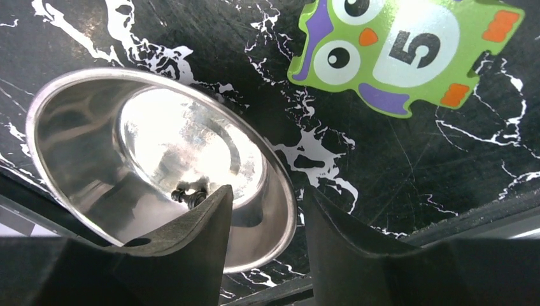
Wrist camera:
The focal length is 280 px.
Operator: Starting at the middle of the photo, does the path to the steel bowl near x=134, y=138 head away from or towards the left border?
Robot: towards
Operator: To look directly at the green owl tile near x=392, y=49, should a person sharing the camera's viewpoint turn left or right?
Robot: right
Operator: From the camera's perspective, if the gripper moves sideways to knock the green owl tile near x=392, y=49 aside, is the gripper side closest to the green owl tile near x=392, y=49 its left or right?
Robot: right
